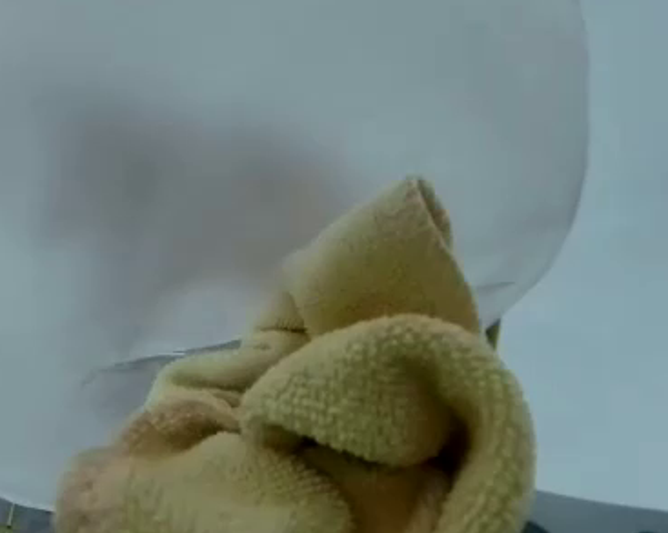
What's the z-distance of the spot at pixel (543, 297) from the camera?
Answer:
81.8 cm
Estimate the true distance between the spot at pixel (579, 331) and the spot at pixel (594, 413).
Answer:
27.0 cm
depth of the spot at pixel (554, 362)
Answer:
68.4 cm
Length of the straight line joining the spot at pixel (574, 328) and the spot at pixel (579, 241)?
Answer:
38.0 cm
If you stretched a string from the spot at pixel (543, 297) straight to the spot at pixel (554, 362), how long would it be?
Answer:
24.0 cm
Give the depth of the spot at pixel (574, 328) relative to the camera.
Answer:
71.0 cm
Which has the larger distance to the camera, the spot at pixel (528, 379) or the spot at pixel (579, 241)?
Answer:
the spot at pixel (579, 241)
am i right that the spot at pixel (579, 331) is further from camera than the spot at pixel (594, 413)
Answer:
yes
